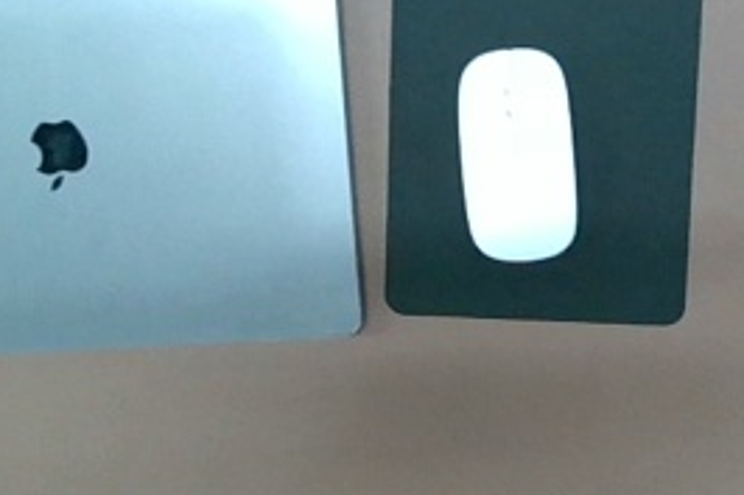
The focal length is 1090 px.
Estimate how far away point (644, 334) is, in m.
0.591
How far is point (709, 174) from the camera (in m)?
0.580
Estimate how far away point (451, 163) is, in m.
0.582
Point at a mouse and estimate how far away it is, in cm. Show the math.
Pixel: (516, 138)
Edges: (511, 48), (522, 260)
Span in pixels = √((522 - 511)² + (260 - 48)²) = 212 px
Physical span ≈ 11.2 cm
Distance from the camera = focal length × physical span / span in pixels = 1090 × 11.2 / 212 = 57.6 cm
